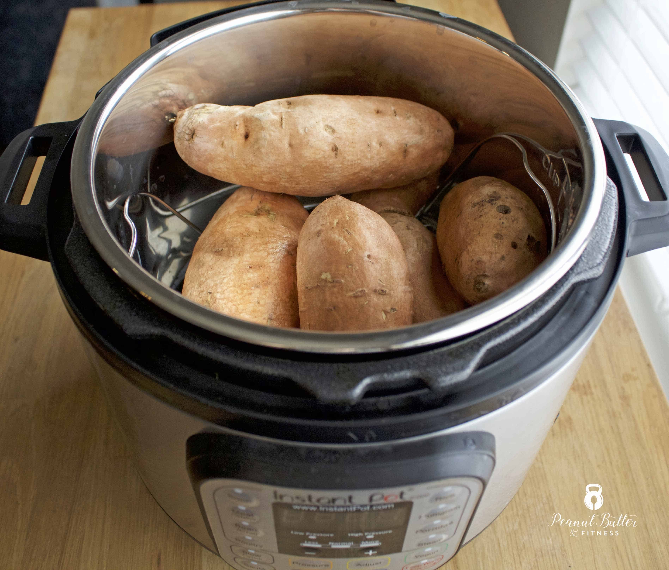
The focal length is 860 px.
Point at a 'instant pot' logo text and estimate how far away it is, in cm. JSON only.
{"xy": [336, 498], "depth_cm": 35.7}
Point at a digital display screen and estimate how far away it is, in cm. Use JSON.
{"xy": [341, 529], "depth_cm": 38.2}
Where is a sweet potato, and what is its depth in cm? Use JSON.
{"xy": [314, 143], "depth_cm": 46.8}
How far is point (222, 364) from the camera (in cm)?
35.0
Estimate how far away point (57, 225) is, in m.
0.404
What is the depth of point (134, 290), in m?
0.362
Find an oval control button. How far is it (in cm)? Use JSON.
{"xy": [310, 563], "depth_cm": 41.2}
